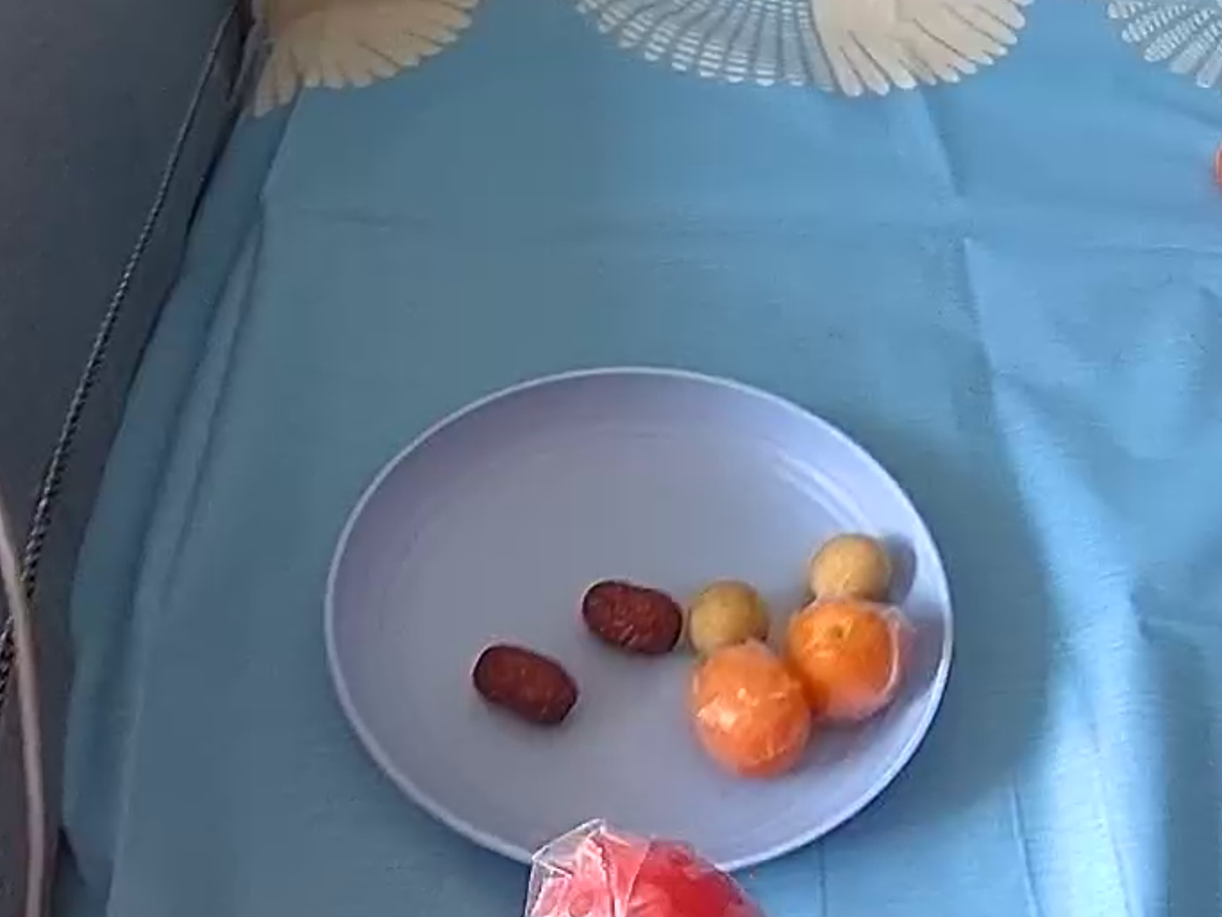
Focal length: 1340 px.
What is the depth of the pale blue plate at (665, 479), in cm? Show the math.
Actual size: about 19.9 cm
Edge pixels: (325, 600), (952, 631)
Apparent size = sqrt((952 - 325)^2 + (631 - 600)^2) = 628 px
Distance = focal length * actual size / apparent size = 1340 * 19.9 / 628 = 42.5 cm
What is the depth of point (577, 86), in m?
0.61
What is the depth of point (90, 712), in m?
0.40
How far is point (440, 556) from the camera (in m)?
0.44
